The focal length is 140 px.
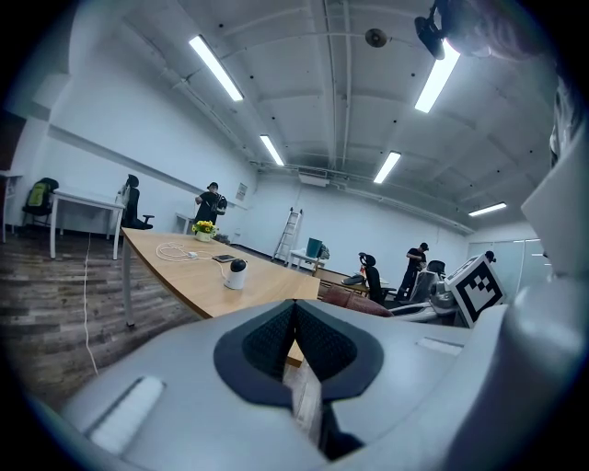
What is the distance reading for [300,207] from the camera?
15.090ft

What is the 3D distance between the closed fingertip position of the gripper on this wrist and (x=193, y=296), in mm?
408

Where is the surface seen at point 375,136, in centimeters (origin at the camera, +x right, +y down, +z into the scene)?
(182.9, -216.7, 248.1)

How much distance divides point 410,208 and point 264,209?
479.7cm

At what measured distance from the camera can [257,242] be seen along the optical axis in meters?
4.76

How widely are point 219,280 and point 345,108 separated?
3.22m

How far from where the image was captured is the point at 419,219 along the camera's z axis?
362.9cm

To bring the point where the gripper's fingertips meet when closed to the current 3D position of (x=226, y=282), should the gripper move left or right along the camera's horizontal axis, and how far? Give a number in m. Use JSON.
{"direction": "left", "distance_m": 0.263}

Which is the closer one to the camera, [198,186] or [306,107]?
[306,107]

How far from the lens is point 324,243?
4257mm

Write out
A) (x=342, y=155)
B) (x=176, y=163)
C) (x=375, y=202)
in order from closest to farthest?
(x=176, y=163), (x=342, y=155), (x=375, y=202)

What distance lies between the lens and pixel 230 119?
258.6 cm

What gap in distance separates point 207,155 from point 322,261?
351.8 centimetres

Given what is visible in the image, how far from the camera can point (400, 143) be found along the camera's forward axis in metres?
2.35

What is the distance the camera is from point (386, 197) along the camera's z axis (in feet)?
11.58

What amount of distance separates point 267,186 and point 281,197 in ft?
2.46

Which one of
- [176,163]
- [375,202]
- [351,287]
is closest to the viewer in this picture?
[351,287]

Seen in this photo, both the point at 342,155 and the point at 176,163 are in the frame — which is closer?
the point at 176,163

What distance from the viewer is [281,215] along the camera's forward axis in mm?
4706

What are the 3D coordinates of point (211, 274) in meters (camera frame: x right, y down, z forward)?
(-0.353, 0.177, 0.530)

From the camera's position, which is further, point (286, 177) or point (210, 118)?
point (286, 177)

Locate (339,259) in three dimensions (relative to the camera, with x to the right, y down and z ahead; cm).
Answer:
(137.1, 81.5, 409.0)

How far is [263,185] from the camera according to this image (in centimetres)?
504.1

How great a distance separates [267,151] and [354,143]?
8.374ft

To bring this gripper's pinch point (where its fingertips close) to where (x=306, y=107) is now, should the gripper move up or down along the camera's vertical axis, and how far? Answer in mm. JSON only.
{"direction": "up", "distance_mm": 2548}

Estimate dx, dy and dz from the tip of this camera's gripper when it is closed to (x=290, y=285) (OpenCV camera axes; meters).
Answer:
(-0.028, 0.219, 0.585)

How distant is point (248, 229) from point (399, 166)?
5186mm
